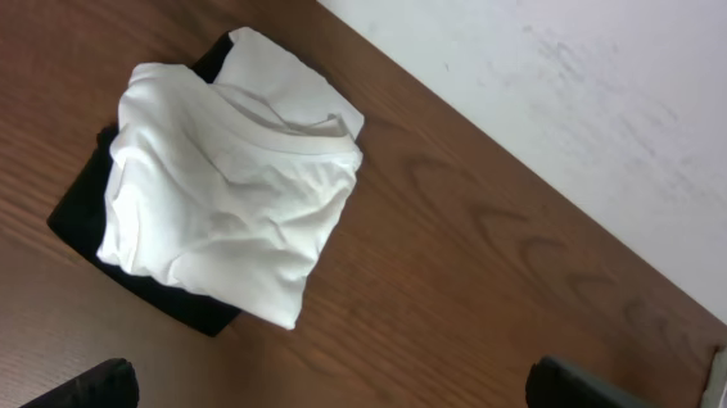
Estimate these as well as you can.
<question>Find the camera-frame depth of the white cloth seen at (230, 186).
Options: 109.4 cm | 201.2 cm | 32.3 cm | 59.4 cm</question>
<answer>32.3 cm</answer>
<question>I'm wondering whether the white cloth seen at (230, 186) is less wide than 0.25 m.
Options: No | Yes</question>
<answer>Yes</answer>
